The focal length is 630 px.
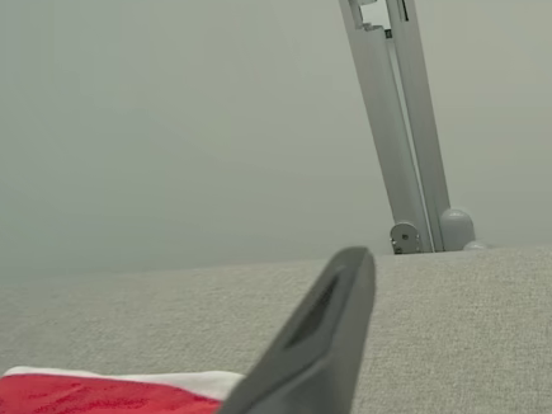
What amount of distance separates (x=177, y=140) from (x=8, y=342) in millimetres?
384

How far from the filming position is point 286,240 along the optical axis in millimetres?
827

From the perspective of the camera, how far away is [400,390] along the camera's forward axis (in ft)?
0.993

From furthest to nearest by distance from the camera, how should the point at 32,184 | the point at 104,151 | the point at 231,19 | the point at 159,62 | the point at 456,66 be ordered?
the point at 32,184 → the point at 104,151 → the point at 159,62 → the point at 231,19 → the point at 456,66

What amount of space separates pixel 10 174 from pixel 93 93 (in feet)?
0.616

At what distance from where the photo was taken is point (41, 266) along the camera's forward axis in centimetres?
99.8

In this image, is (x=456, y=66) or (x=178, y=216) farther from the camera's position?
(x=178, y=216)

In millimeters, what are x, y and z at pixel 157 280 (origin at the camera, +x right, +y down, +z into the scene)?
(-83, 55, 514)

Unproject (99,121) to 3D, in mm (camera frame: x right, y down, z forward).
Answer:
(-199, -102, 842)

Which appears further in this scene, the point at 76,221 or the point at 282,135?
the point at 76,221

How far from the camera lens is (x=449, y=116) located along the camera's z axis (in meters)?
0.679

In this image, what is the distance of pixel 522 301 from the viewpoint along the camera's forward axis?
0.341 meters

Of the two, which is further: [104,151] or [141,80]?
[104,151]

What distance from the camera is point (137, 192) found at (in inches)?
34.41

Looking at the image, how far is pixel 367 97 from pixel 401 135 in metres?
0.057

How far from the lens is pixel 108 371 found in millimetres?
400

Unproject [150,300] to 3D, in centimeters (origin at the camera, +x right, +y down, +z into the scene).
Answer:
(-8.2, 6.5, 47.9)

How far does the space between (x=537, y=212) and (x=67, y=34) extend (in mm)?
571

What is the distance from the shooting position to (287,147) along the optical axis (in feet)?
2.502

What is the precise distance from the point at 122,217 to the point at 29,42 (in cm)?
23.1

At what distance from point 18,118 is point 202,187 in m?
0.237

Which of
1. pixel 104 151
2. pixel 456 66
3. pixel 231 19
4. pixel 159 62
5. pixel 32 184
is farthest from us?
pixel 32 184

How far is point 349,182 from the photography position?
0.753 meters
